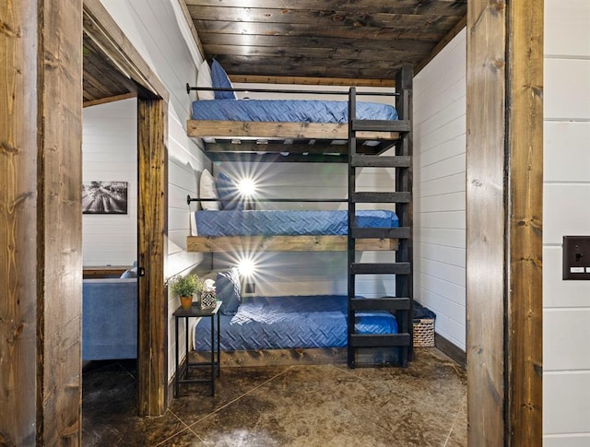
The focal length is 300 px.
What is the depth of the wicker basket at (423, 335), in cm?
320.5
